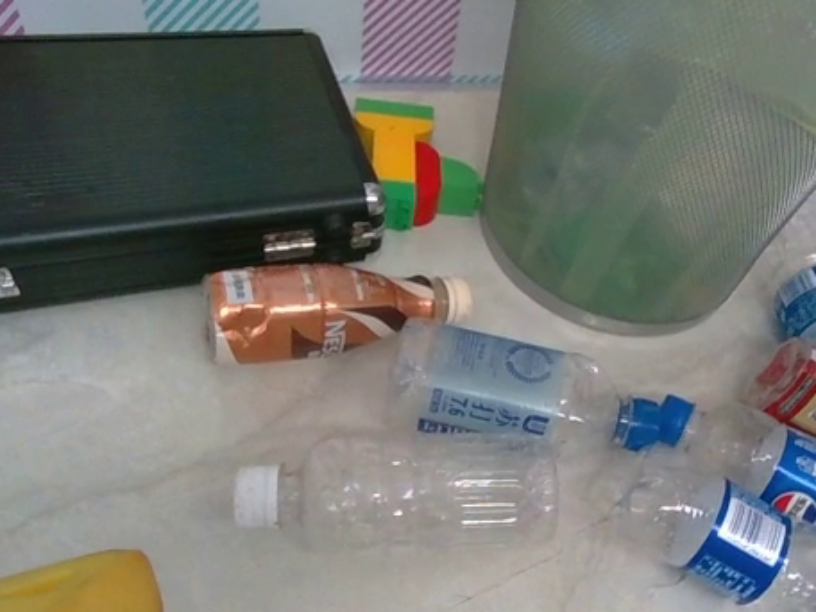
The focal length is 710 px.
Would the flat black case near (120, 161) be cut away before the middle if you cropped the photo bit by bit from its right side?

no

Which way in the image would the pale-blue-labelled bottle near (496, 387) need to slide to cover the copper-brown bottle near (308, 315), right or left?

left

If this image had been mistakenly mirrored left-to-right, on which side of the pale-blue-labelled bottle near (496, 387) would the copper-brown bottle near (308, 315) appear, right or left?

right

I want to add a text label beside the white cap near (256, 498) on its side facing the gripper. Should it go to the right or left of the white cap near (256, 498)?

right

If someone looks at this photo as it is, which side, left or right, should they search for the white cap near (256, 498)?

left

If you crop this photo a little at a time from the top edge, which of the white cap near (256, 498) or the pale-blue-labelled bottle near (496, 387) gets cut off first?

the pale-blue-labelled bottle

